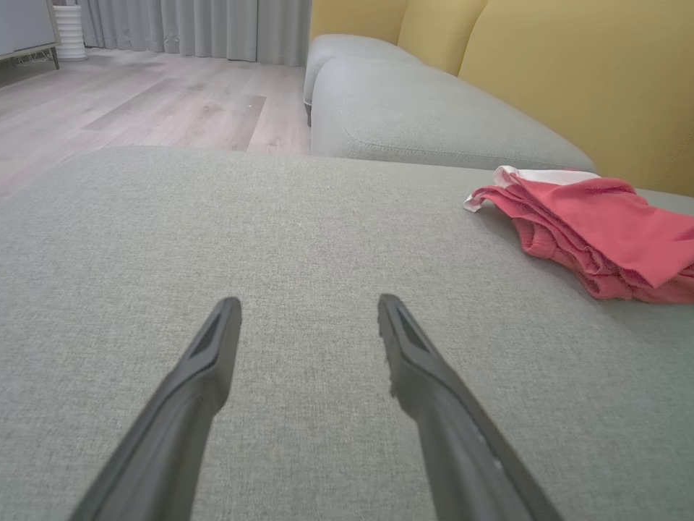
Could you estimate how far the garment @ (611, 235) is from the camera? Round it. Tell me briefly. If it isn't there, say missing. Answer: The garment @ (611, 235) sits 28 cm from the camera.
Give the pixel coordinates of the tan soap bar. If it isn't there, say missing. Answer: missing
